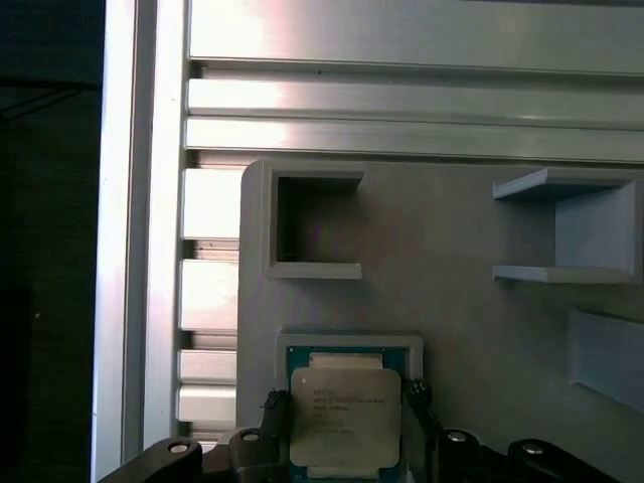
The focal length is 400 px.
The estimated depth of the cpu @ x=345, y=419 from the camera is 15 cm.
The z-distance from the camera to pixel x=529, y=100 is 18 cm.
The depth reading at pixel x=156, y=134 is 17 cm.
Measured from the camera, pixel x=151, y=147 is 18 cm away.
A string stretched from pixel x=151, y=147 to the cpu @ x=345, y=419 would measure 14 cm.
